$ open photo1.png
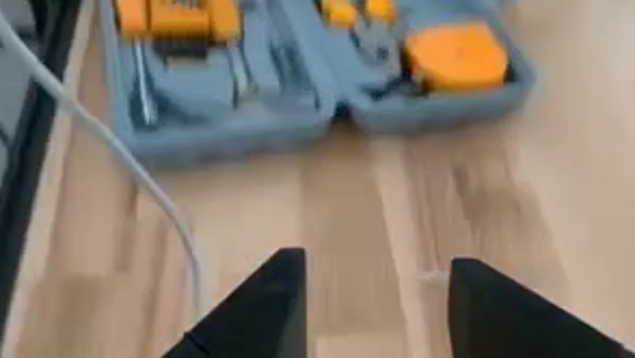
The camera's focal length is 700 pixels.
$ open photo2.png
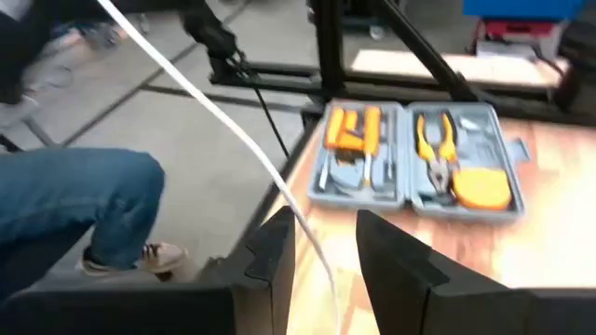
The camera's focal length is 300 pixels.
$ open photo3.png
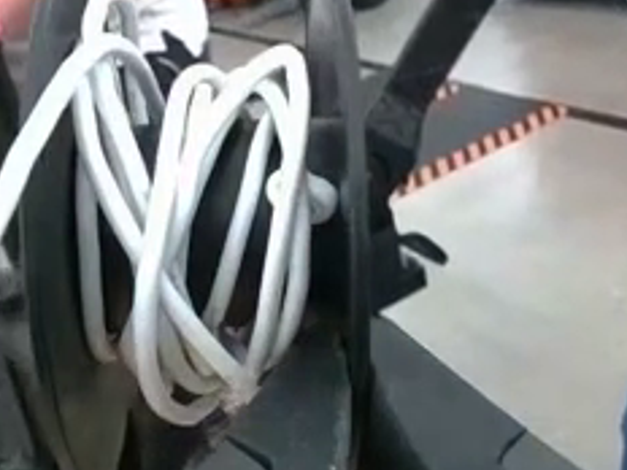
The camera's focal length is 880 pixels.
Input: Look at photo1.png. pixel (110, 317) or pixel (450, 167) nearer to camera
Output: The closer one is pixel (110, 317).
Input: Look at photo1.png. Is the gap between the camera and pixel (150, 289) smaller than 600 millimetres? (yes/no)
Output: Yes
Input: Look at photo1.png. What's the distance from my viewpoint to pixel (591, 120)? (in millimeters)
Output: Maybe 435 millimetres.
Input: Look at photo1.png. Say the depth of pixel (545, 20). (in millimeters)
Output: 501 millimetres.
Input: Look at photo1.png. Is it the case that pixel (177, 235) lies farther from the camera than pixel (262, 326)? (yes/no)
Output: Yes
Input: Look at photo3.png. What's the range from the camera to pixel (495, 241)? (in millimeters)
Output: Its depth is about 2198 millimetres.
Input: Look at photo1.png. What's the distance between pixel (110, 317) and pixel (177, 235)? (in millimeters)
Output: Somewhere around 54 millimetres.
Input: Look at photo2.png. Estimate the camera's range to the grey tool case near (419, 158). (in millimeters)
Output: I'd estimate 403 millimetres.
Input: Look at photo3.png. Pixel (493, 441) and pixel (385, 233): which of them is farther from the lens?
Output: Pixel (385, 233) sits farther back.
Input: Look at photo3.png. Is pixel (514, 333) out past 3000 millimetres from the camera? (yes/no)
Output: No
